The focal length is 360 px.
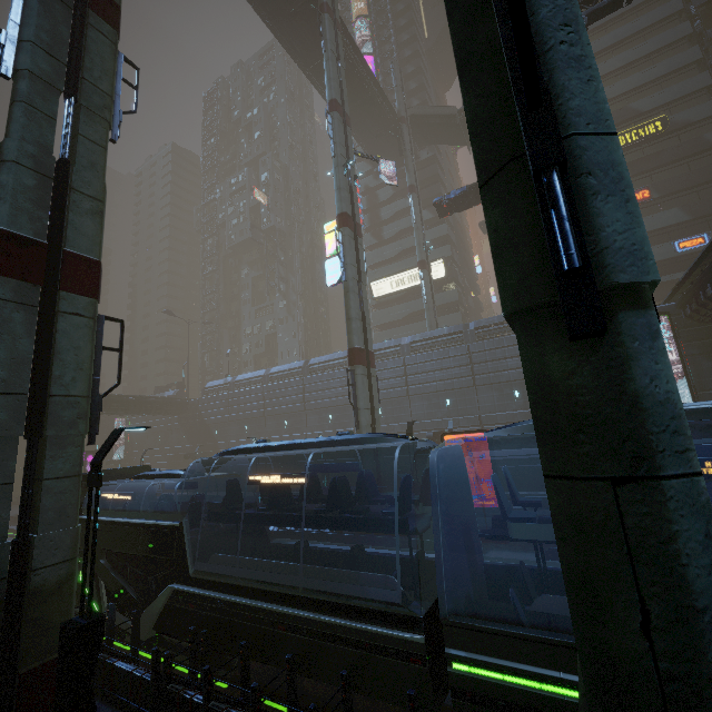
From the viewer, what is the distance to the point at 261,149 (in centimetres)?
6894

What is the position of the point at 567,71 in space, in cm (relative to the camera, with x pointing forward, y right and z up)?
(207, 123, 165)

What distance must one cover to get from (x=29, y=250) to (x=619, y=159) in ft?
36.1

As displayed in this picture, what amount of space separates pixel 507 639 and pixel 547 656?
20.7 inches

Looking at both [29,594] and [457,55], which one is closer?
[457,55]

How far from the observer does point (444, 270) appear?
44.3 meters

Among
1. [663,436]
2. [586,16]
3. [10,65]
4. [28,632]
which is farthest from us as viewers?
[586,16]

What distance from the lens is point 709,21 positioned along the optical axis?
36.4 metres

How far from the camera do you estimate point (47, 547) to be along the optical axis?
24.7ft

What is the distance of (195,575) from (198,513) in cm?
195

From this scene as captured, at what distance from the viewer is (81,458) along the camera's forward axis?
8.42 m

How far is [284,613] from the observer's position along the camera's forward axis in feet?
24.0

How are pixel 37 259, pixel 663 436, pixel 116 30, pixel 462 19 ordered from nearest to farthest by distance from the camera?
1. pixel 663 436
2. pixel 462 19
3. pixel 37 259
4. pixel 116 30

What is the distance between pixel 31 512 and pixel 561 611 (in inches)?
409

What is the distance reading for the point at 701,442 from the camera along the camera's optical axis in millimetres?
22031

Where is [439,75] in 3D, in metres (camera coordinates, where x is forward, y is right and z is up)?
(60.16, 14.19, 47.47)

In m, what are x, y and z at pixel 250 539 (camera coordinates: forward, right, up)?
(11.37, -3.36, -5.84)

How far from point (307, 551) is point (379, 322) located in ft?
132

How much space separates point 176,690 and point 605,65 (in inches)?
2186

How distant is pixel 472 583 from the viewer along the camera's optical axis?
23.1ft

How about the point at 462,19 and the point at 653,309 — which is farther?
the point at 462,19

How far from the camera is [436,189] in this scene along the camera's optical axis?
47.0m

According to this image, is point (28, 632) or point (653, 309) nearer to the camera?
point (653, 309)
